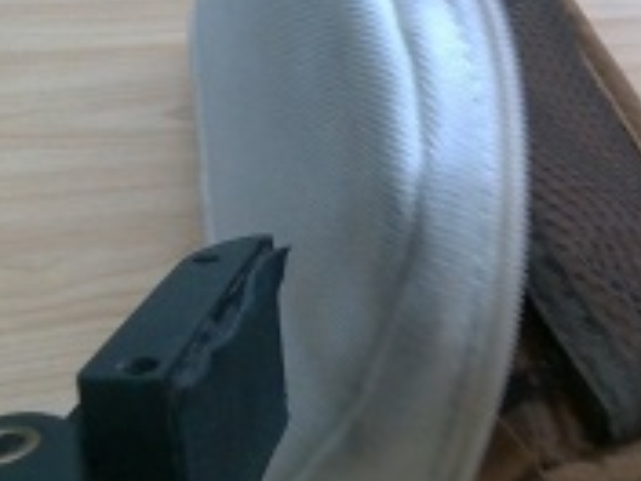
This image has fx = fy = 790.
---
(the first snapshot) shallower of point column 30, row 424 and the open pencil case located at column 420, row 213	point column 30, row 424
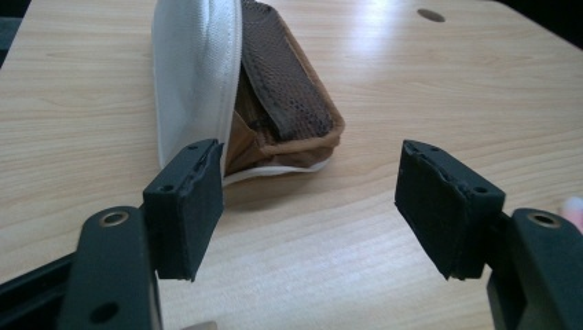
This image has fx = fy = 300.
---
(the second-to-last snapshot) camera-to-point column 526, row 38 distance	9 inches
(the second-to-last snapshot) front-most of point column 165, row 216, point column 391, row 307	point column 391, row 307
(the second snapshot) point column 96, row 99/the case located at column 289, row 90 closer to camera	the case located at column 289, row 90
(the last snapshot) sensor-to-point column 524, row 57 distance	18 inches
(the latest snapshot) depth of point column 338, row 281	7 inches
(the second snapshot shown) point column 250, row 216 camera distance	8 inches
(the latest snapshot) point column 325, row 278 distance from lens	7 inches
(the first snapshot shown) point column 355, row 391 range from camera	4 inches
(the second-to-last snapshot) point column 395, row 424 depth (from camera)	4 inches
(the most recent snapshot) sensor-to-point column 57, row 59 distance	10 inches
